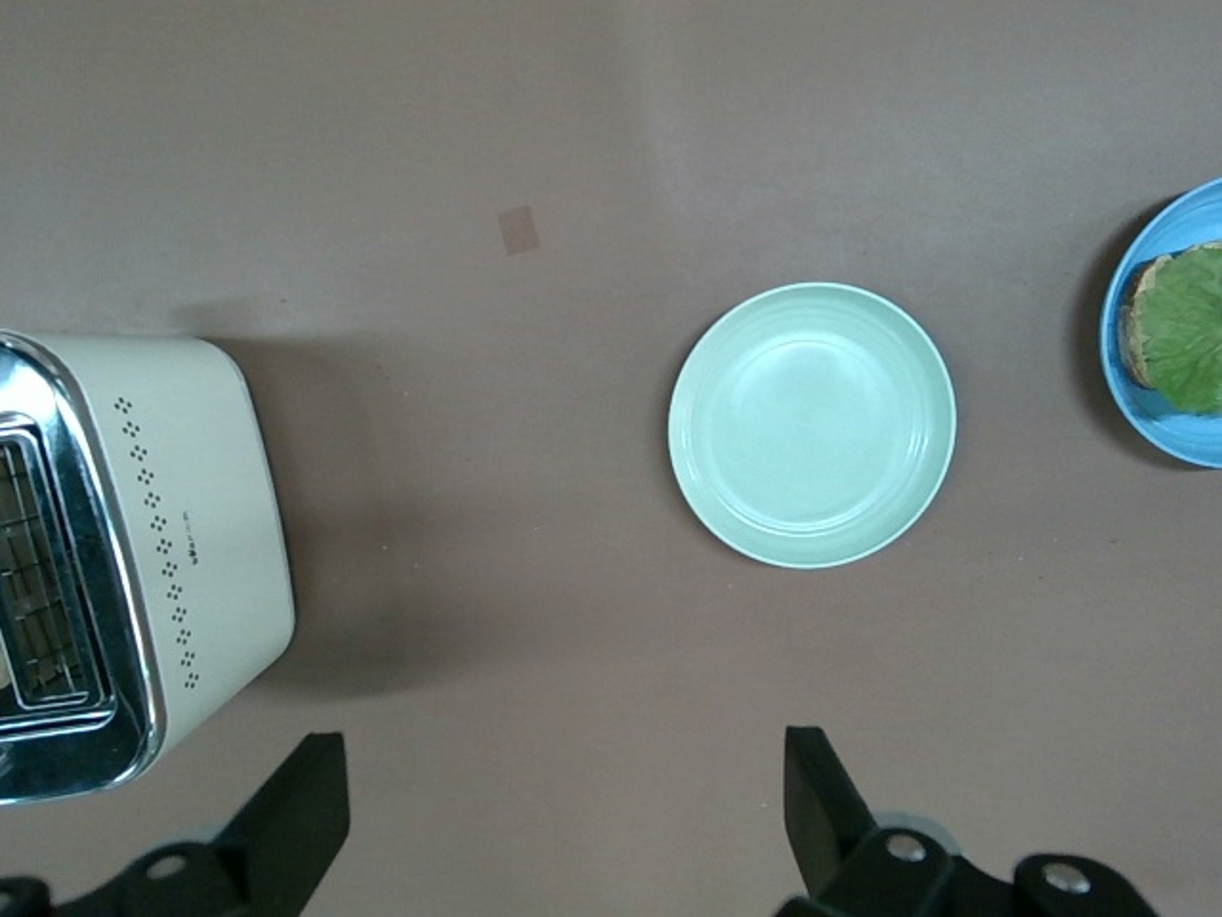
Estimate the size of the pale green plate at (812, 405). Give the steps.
Real span ≈ 20.1 cm
Edges: (669, 425), (955, 425)
Span in pixels = 955 - 669 = 286 px
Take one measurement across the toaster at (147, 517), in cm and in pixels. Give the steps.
Real span ≈ 24.9 cm
Edges: (147, 339), (147, 768)
Span in pixels = 768 - 339 = 429 px
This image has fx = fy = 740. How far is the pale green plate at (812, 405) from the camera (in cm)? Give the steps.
Depth = focal length × real span / span in pixels = 740 × 20.1 / 286 = 52.0 cm
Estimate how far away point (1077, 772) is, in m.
0.572
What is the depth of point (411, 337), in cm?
53.3
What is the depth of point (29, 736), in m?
0.389
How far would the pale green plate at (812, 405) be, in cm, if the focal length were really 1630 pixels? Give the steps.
Depth = focal length × real span / span in pixels = 1630 × 20.1 / 286 = 114.6 cm
